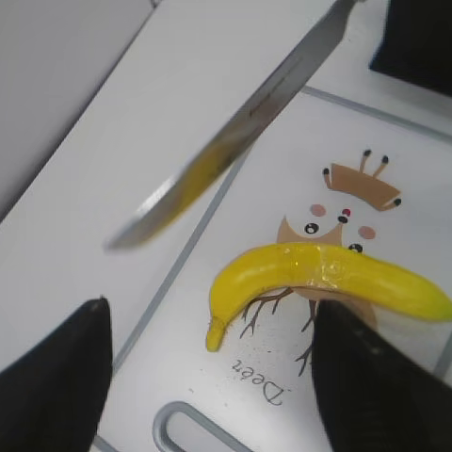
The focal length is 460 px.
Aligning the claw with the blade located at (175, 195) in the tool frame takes 0.030 m to the left and 0.066 m down.
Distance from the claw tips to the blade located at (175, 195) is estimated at 0.325 m.
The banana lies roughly 0.249 m from the fingertips.
